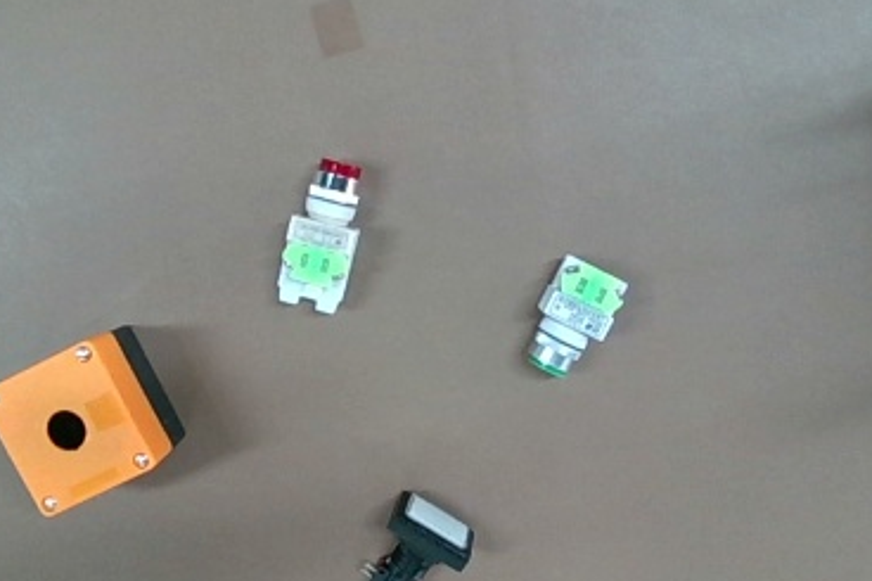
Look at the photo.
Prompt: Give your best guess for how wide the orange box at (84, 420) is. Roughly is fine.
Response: 9 centimetres

